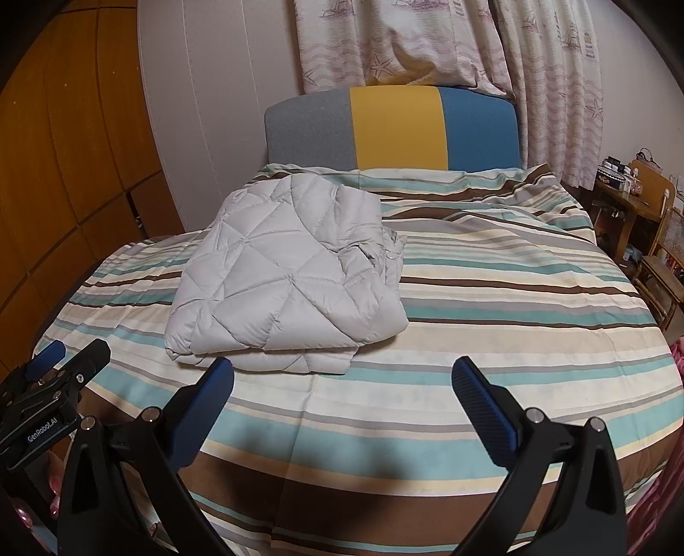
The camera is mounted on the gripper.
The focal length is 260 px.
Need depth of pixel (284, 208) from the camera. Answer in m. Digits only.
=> 0.342
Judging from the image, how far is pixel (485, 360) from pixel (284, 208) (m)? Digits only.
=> 0.323
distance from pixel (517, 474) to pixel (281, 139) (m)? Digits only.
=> 1.181
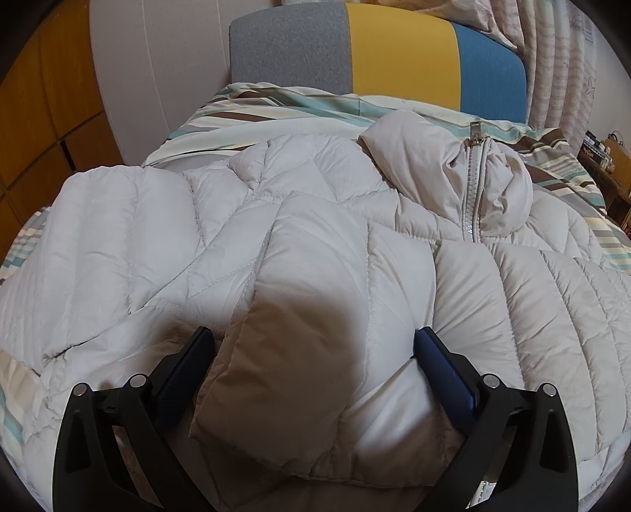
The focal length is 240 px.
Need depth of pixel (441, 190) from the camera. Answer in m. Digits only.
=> 0.137
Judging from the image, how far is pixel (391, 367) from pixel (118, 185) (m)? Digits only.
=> 0.194
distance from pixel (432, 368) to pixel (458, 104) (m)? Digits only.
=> 0.876
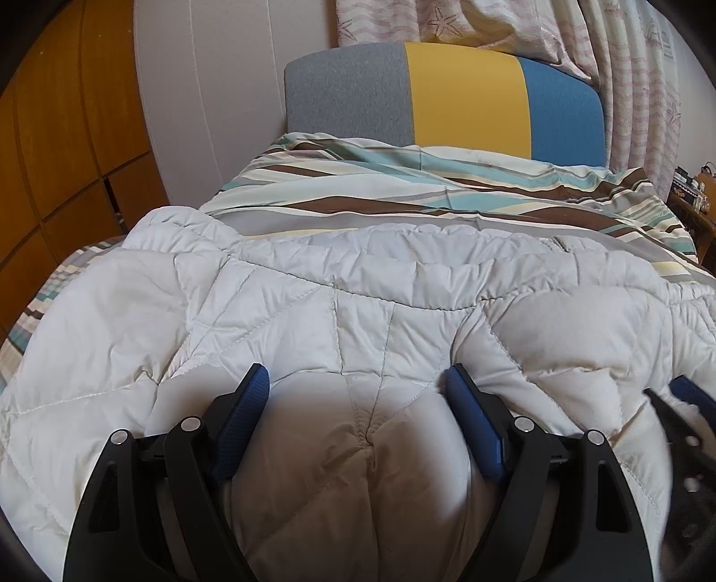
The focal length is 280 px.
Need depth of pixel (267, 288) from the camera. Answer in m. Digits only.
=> 0.129
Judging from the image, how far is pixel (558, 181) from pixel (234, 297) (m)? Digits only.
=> 0.873
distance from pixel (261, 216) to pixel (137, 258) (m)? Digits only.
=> 0.213
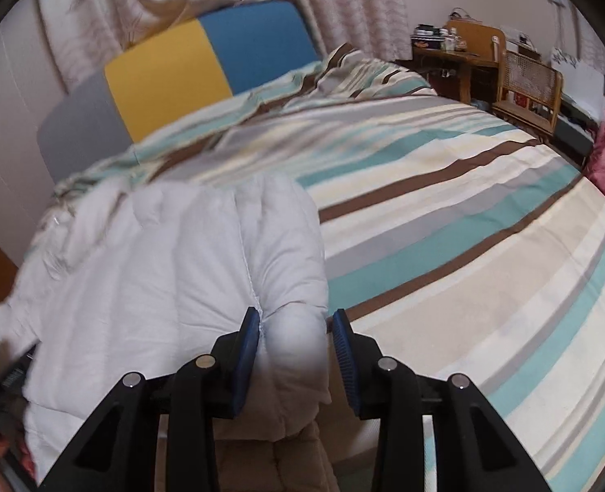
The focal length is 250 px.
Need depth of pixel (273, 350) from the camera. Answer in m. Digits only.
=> 0.101
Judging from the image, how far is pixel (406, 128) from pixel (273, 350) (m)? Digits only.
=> 0.272
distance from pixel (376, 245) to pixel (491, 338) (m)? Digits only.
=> 0.099
